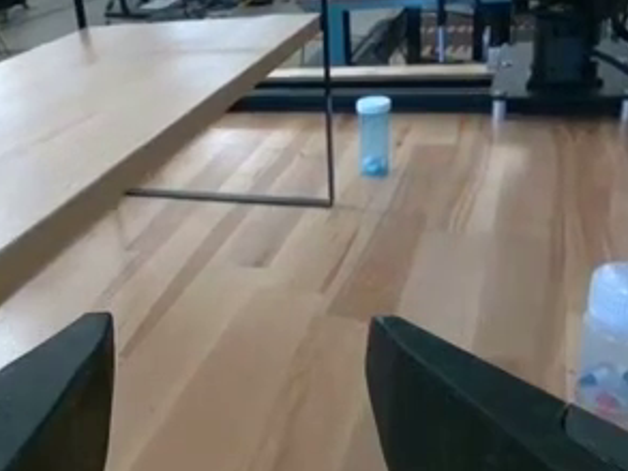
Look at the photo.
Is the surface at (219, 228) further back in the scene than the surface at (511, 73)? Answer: No
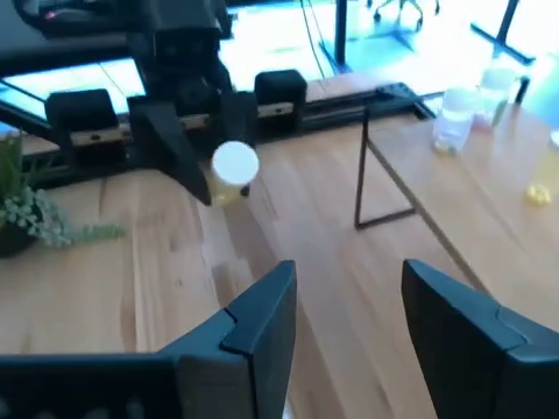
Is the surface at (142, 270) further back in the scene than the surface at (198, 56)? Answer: Yes
